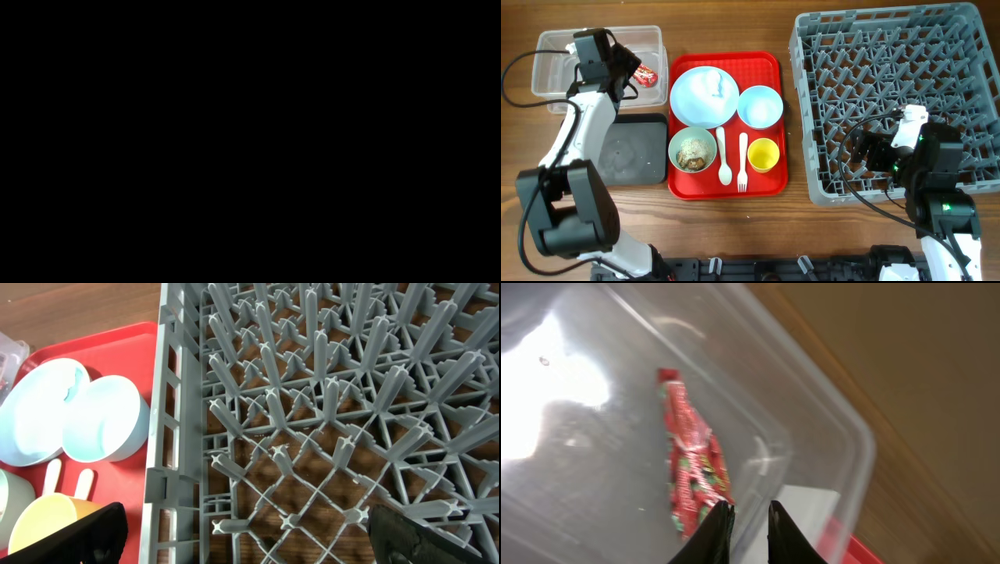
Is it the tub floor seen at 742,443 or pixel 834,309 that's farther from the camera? Pixel 834,309 is more distant.
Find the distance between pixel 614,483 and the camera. 19.0 cm from the camera.
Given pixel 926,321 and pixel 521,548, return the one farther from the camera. My answer is pixel 926,321.
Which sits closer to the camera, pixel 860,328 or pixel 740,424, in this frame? The nearer one is pixel 740,424.
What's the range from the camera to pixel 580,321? About 20.3 cm.
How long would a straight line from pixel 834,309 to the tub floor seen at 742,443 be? Roughly 21.0 cm in a straight line.
